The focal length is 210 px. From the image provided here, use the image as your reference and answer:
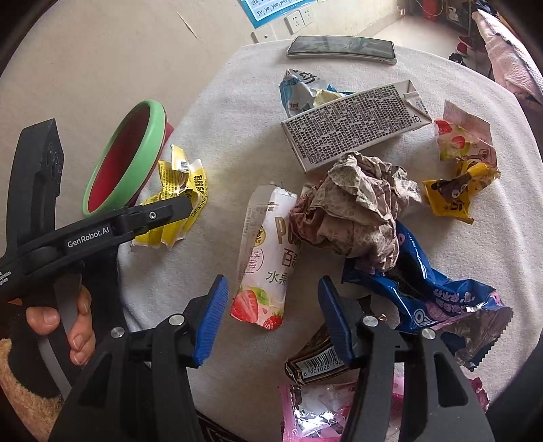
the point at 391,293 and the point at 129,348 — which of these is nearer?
the point at 129,348

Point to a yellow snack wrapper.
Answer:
[455,190]

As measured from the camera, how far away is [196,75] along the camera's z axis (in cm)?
45.3

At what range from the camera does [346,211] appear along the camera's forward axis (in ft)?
0.323

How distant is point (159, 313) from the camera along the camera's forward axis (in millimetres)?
188

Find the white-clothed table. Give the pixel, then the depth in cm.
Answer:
(238,102), 23.4 cm

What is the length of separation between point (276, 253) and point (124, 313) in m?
0.230

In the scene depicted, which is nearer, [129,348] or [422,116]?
[129,348]

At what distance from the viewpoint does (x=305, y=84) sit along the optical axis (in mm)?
145

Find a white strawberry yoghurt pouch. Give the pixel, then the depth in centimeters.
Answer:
[268, 258], 12.1 centimeters

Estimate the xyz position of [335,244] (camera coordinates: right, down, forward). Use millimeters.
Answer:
(36, 8, 113)

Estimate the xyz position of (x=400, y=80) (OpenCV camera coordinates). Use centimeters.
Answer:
(15.6, -18.0, 16.7)

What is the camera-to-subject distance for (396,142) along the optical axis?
15.2 centimetres

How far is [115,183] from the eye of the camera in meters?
0.374

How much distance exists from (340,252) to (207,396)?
7.21 inches

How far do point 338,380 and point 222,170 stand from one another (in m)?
0.218

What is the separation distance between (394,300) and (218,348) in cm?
14.6

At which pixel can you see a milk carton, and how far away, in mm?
(353, 126), 115 mm

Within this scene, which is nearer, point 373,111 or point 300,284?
point 373,111

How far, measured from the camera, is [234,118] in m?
0.226

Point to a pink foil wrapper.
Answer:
(322,405)

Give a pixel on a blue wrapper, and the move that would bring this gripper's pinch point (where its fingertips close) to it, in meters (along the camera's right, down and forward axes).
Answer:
(434,282), offset (0.096, -0.005, -0.036)

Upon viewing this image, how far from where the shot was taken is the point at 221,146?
21.9cm
